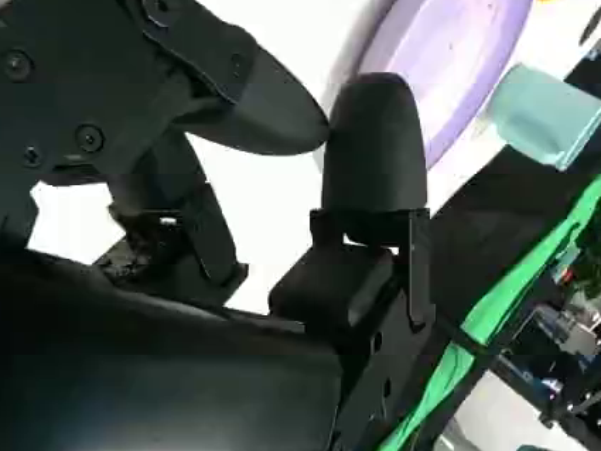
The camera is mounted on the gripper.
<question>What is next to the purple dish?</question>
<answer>A pale teal cup is next to the purple dish.</answer>
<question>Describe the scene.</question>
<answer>A black robotic gripper fills much of the view above a white surface. Beyond its fingers are a light purple dish and a pale teal cup, with a bright green strip and a cluttered background on the right.</answer>
<question>Nearer to camera: the surface at column 283, row 209, or the surface at column 458, row 450?</question>
<answer>the surface at column 283, row 209</answer>
<question>Depth check: which is nearer the camera, the plate at column 465, row 21 or the mug at column 545, row 113?</question>
<answer>the plate</answer>
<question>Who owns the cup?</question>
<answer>Can't tell from the photo.</answer>
<question>Give the depth of the surface at column 293, row 246 relative to the camera.</question>
<answer>approx. 38.9 cm</answer>
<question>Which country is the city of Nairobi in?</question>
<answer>Nairobi is in Kenya.</answer>
